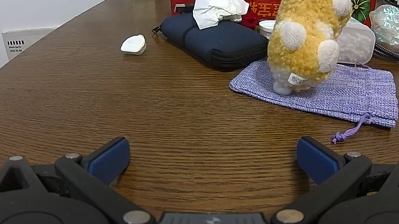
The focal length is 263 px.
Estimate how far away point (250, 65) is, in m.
0.249
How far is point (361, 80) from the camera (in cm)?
21.7
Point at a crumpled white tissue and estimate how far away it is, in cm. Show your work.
Pixel: (218, 10)
Endpoints: (194, 4), (239, 21)
Size in the image = √((239 - 194)² + (21 - 4)²) = 48 px
True size ≈ 5.5 cm
Distance from the camera = focal length · true size / size in the image = 263 · 5.5 / 48 = 30.1 cm
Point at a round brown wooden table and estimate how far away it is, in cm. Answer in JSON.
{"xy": [83, 95], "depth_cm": 21.6}
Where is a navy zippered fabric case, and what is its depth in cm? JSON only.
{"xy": [213, 42], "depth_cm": 25.0}
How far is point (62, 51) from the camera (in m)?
0.309
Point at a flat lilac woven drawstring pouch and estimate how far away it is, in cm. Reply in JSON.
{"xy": [332, 93], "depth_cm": 20.4}
